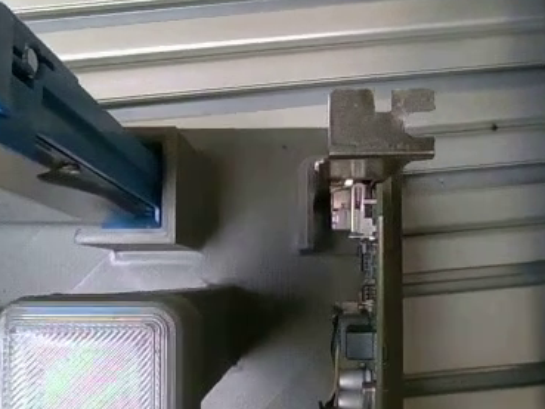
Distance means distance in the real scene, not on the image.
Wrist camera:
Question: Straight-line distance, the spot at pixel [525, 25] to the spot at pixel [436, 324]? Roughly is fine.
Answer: Approx. 12 centimeters.

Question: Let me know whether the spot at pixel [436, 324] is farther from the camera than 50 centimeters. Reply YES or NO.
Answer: NO.

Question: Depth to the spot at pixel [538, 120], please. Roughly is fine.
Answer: Approx. 22 centimeters.

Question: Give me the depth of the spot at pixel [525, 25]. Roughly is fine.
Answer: Approx. 23 centimeters.

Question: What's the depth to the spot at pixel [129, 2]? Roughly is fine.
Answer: Approx. 24 centimeters.

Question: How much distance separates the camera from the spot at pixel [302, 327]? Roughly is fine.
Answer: Approx. 22 centimeters.

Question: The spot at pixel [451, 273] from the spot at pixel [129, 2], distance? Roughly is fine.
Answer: Approx. 17 centimeters.

